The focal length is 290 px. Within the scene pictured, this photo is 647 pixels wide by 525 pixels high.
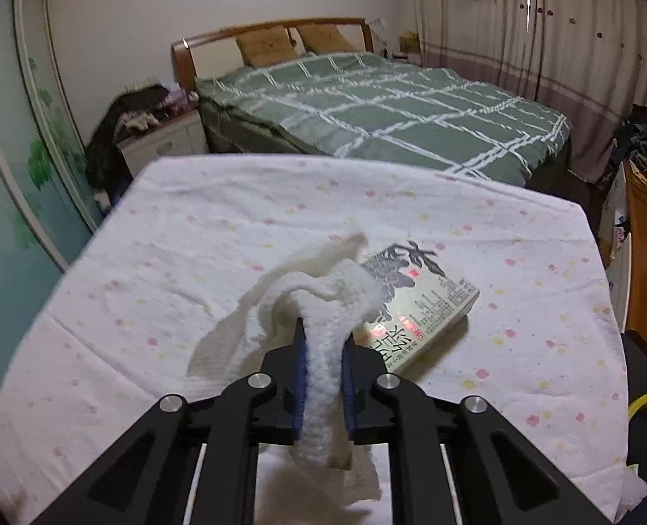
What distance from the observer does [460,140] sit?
766 mm

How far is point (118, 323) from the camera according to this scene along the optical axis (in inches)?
8.02

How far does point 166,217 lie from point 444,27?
326.9cm

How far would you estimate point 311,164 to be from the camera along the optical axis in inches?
12.51

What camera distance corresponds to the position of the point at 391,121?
0.934 metres

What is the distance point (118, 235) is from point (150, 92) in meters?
1.742

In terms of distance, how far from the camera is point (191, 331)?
0.654 ft

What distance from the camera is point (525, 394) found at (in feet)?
0.471

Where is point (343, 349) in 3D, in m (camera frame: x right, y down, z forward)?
(0.008, 0.033, 0.104)

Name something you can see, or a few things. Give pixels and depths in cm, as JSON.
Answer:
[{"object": "crumpled white paper towel", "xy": [320, 306], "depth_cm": 12.0}, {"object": "dotted white sheet", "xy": [509, 232], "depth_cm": 23.7}, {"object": "printed flat box", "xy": [421, 310], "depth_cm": 16.6}]

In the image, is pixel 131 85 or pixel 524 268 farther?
pixel 131 85

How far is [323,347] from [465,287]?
0.121 m

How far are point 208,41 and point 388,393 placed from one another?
7.833 ft

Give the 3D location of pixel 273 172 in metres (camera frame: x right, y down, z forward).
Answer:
(-0.059, -0.106, 0.320)

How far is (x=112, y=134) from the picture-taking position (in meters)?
1.314

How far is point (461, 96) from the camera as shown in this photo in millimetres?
1234

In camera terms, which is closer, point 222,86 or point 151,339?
point 151,339

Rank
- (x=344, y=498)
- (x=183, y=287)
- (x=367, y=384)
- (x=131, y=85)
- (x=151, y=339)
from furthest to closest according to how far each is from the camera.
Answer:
1. (x=131, y=85)
2. (x=183, y=287)
3. (x=151, y=339)
4. (x=344, y=498)
5. (x=367, y=384)
